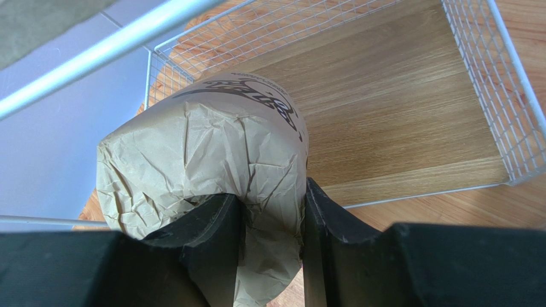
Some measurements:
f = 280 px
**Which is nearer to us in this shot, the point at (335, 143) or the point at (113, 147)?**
The point at (113, 147) sits closer.

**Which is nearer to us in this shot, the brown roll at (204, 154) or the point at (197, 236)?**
The point at (197, 236) sits closer.

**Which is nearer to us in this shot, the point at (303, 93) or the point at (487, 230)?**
The point at (487, 230) sits closer.

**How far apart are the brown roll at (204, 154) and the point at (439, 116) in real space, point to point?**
The distance is about 21.2 cm.

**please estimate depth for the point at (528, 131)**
I'd estimate 21.2 cm.

